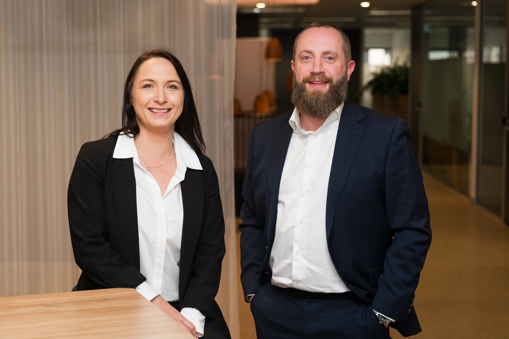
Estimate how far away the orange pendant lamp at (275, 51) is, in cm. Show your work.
Edges: (274, 37), (274, 61)
Physical size ≈ 38.6 cm
Size in pixels = 61 − 37 = 24 px
Focal length ≈ 500 px
Distance = focal length × physical size ÷ size in pixels = 500 × 38.6 ÷ 24 = 804.2 cm
